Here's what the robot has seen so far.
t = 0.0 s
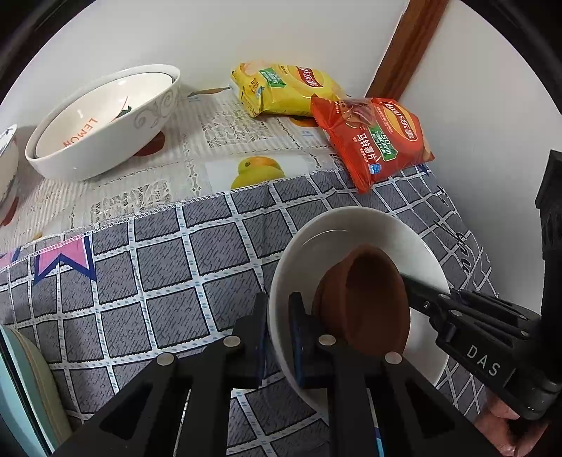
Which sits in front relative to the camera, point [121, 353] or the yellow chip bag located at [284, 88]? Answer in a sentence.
Comparing how far point [121, 353] and the yellow chip bag located at [284, 88] are from the camera, the nearer is point [121, 353].
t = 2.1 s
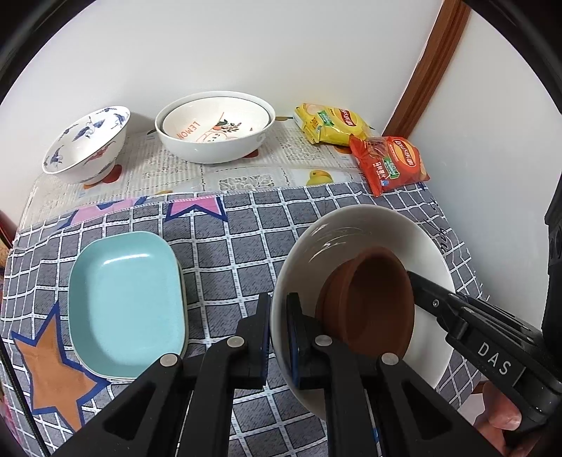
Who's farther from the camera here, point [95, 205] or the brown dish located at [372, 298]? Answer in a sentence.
Looking at point [95, 205] and the brown dish located at [372, 298], the one further back is point [95, 205].
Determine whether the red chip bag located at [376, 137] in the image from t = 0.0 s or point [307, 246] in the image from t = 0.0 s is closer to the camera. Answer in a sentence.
In the comparison between the red chip bag located at [376, 137] in the image from t = 0.0 s and point [307, 246] in the image from t = 0.0 s, the closer to the camera is point [307, 246] in the image from t = 0.0 s.
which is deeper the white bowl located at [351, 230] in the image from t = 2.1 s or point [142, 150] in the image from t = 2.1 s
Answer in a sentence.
Of the two, the white bowl located at [351, 230] in the image from t = 2.1 s and point [142, 150] in the image from t = 2.1 s, the farther is point [142, 150] in the image from t = 2.1 s.
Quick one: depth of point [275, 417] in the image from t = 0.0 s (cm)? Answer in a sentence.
The distance between the lens and point [275, 417] in the image from t = 0.0 s is 10.7 centimeters.
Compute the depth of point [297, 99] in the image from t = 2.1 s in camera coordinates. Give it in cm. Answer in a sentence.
Point [297, 99] in the image from t = 2.1 s is at a depth of 41.6 centimeters.
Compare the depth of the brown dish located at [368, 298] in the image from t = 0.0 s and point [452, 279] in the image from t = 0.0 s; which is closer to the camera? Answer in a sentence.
Looking at the brown dish located at [368, 298] in the image from t = 0.0 s and point [452, 279] in the image from t = 0.0 s, what sits nearer the lens is the brown dish located at [368, 298] in the image from t = 0.0 s.
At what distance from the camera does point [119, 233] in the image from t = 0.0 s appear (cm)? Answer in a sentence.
Seen from the camera, point [119, 233] in the image from t = 0.0 s lies at a depth of 13.7 centimeters.
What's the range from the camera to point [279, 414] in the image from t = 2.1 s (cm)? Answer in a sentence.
Point [279, 414] in the image from t = 2.1 s sits 17.0 centimeters from the camera.
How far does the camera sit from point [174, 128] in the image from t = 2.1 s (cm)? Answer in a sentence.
Point [174, 128] in the image from t = 2.1 s has a depth from the camera of 30.2 centimeters.
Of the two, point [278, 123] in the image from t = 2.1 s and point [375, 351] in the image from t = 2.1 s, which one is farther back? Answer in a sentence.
Between point [375, 351] in the image from t = 2.1 s and point [278, 123] in the image from t = 2.1 s, the one that lies farther from the camera is point [278, 123] in the image from t = 2.1 s.
